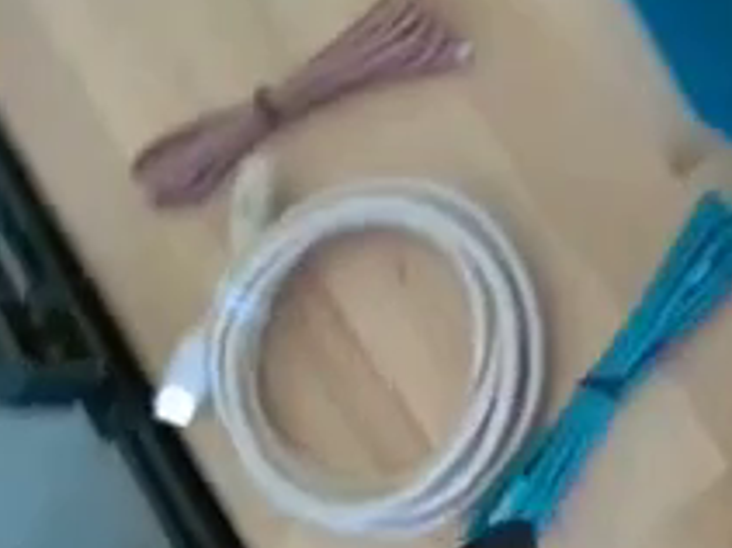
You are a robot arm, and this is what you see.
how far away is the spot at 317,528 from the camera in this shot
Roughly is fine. About 0.47 m
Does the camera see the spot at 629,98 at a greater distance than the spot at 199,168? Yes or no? No
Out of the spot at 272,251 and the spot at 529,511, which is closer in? The spot at 529,511
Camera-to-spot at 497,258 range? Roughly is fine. About 0.43 m
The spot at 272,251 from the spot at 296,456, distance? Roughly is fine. About 0.08 m
